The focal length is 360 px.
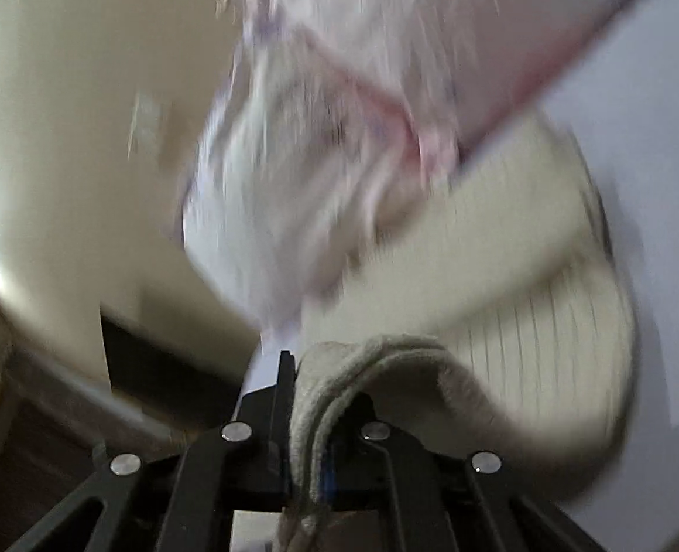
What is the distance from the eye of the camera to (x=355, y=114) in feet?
1.36

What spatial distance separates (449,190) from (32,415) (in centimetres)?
424.1

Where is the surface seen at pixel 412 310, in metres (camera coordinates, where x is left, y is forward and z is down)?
(-0.071, 0.345, 0.033)

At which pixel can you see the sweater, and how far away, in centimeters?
(530, 336), 19.8 centimeters

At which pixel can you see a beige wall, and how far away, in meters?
(62, 68), 0.518 meters

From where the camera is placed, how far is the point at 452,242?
1.099 feet

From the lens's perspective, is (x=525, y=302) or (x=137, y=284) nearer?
(x=525, y=302)

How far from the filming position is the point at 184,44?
48.1 centimetres

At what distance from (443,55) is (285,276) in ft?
1.31

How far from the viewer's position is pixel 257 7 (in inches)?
15.39

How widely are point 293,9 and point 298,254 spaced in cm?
34.5

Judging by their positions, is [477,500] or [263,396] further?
[263,396]

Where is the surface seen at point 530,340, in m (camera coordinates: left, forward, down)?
(-0.117, 0.196, 0.039)

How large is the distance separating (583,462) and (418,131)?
1.214 ft

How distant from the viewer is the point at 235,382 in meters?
1.20

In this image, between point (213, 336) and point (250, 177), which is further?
point (213, 336)

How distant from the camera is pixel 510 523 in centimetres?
5.2

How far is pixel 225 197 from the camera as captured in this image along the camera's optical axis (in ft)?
1.75

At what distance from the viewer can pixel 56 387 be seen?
2.73m
